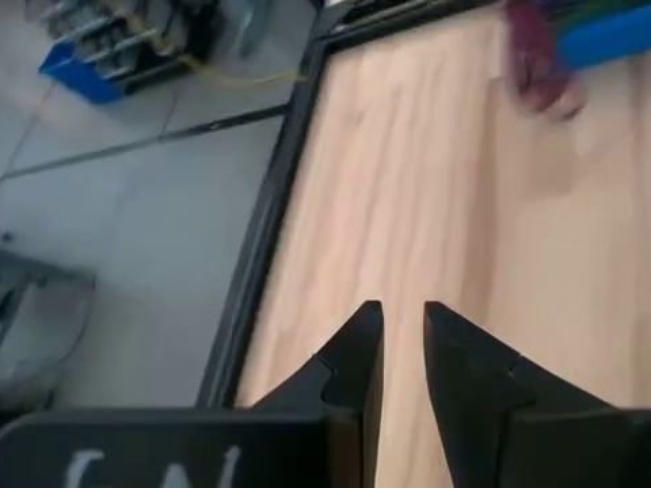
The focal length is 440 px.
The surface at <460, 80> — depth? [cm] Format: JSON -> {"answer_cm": 48.9}
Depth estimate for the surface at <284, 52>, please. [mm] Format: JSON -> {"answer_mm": 2391}
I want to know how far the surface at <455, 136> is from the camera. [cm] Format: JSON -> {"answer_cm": 46.3}
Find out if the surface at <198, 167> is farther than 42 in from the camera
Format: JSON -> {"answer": true}
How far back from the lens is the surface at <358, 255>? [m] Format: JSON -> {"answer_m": 0.476}
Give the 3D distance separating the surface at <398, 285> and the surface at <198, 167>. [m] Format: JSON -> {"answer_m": 2.148}
